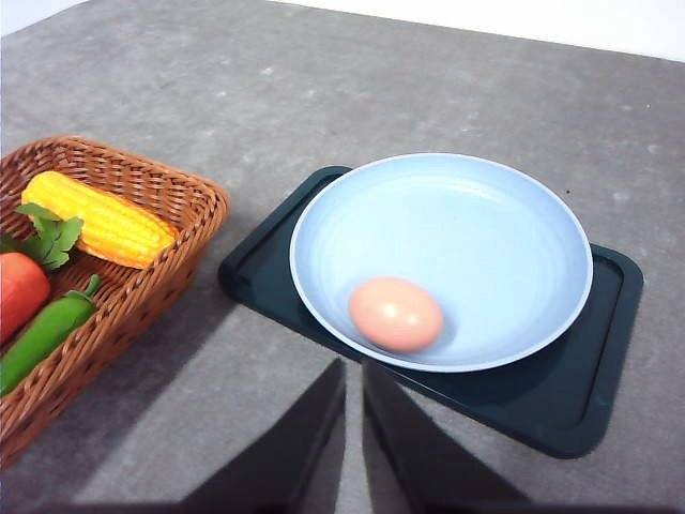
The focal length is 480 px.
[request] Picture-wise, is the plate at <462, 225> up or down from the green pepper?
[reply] up
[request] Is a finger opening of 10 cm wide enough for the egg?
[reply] yep
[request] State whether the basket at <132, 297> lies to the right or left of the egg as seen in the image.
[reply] left
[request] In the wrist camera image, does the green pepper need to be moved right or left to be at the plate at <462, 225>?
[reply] right
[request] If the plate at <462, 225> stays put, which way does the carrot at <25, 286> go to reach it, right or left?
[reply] right
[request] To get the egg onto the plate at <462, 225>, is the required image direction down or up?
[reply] up
